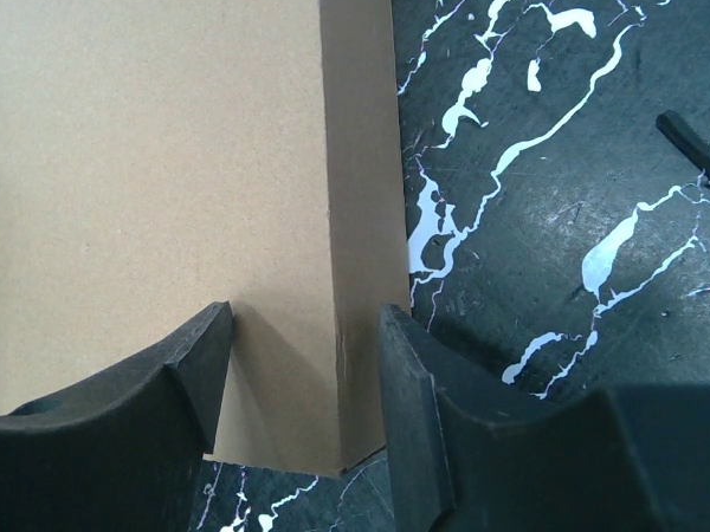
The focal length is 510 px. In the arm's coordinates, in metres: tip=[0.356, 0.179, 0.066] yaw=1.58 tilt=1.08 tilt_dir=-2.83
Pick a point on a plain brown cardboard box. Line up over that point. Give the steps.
Plain brown cardboard box: pixel (186, 156)
Spot straight below the gripper: (301, 314)
Error right in the image ≈ -0.035 m
Error up in the image ≈ 0.050 m
Image right, in the arm's axes = (cos(yaw), sin(yaw)) = (cos(1.58), sin(1.58)) = (-0.009, 1.000)
Image up, in the arm's axes = (-sin(yaw), cos(yaw)) = (-1.000, -0.009)
Move = error right × image right + error up × image up = -0.035 × (-0.009, 1.000) + 0.050 × (-1.000, -0.009) = (-0.050, -0.035) m
Target = tip + move = (0.356, 0.179) + (-0.050, -0.035) = (0.306, 0.144) m
Distance to move = √((-0.050)² + (-0.035)²) = 0.061 m
Lined up before moving (within 0.02 m)? 0.061 ≥ 0.02, so no
